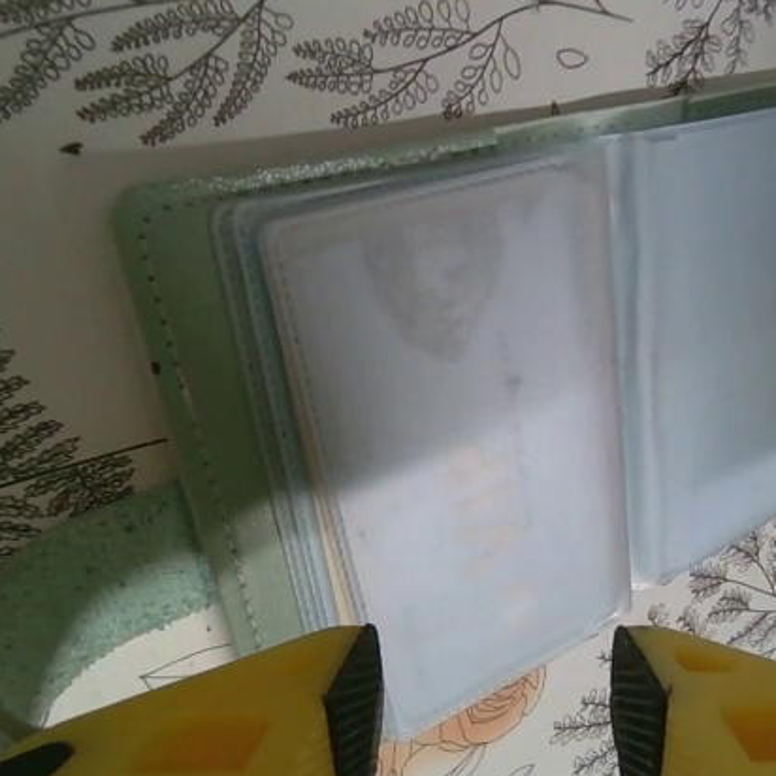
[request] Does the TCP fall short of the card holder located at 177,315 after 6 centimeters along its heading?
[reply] no
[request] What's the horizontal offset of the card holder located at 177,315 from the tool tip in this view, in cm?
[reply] left by 4.3
